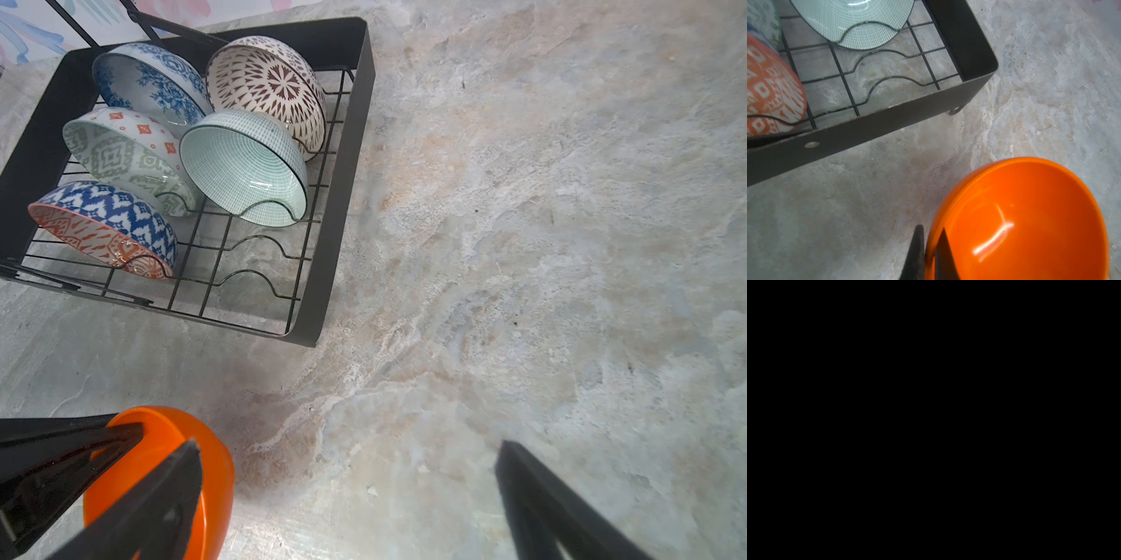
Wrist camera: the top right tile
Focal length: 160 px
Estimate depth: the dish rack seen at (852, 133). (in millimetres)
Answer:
That's 113 millimetres.
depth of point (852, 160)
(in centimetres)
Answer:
Point (852, 160) sits about 15.8 centimetres away.
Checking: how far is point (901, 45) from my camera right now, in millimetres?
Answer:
It's 206 millimetres away.
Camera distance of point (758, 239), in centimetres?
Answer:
Somewhere near 12.3 centimetres.
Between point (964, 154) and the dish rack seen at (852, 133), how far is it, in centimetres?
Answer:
Roughly 12.6 centimetres in a straight line.
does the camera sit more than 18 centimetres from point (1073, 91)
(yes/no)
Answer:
Yes
